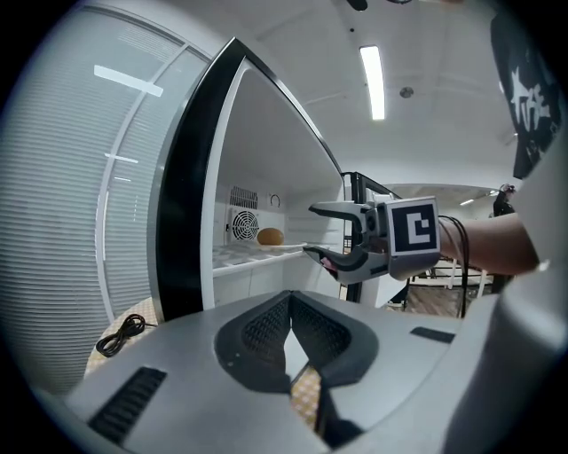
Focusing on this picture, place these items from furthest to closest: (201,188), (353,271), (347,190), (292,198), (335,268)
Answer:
(292,198)
(347,190)
(335,268)
(353,271)
(201,188)

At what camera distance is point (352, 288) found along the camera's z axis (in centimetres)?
34.8

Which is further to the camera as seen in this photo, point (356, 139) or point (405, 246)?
point (356, 139)

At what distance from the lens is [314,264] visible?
0.404 meters

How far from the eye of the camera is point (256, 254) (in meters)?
0.185

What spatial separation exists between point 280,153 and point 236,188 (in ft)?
0.469

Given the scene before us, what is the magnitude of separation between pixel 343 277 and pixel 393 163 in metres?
3.304

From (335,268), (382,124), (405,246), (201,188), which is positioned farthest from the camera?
(382,124)

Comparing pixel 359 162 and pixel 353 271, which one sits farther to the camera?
pixel 359 162

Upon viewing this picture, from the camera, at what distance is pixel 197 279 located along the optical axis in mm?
62

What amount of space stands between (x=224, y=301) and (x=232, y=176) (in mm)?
301

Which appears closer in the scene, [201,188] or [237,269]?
[201,188]

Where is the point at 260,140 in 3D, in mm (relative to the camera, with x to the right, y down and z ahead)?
(-39, -140, 194)

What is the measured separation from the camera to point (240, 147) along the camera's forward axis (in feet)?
0.671

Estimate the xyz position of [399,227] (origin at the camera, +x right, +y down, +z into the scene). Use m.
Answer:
(0.117, 0.001, 0.113)

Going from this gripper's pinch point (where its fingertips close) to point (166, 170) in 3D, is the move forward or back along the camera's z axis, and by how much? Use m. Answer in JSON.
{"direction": "back", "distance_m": 0.060}

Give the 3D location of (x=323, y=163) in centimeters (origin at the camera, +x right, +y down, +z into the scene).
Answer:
(8.5, -14.0, 27.6)

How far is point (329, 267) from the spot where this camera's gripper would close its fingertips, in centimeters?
9.3

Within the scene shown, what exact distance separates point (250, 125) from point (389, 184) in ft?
10.392

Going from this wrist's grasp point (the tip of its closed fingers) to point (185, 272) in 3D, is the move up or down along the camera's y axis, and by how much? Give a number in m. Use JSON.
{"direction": "up", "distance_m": 0.030}

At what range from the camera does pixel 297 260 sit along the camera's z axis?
43.9cm

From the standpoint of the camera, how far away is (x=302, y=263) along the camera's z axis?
0.429m

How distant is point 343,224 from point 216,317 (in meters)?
0.373

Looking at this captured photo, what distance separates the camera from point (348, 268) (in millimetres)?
159

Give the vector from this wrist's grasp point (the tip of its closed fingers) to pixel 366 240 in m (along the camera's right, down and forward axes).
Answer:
(0.098, -0.035, 0.048)

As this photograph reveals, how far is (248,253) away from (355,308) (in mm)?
161

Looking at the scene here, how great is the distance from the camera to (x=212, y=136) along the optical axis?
0.214 feet
